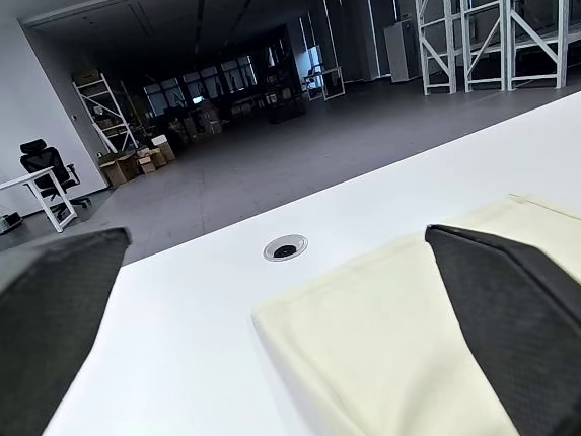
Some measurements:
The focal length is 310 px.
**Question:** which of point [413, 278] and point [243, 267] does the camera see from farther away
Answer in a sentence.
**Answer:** I think point [243, 267].

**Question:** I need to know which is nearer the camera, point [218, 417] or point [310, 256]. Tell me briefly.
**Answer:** Point [218, 417], I think.

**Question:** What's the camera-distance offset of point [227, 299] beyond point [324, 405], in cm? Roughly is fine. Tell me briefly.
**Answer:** Estimated 17 centimetres.

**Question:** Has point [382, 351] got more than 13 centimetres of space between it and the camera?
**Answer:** Yes.

